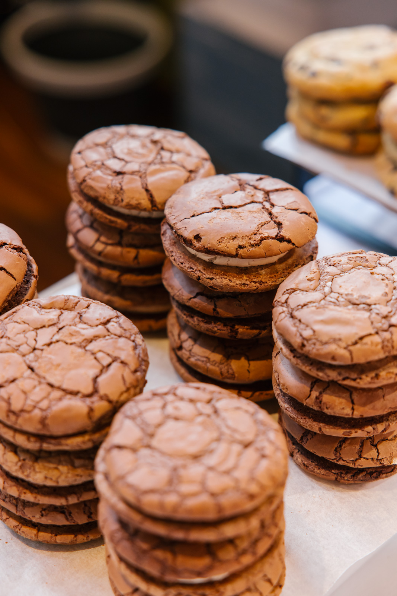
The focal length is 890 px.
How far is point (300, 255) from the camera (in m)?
0.478
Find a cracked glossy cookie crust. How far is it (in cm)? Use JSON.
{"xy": [193, 453], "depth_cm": 37.9}
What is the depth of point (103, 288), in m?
0.562
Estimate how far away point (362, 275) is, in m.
0.444
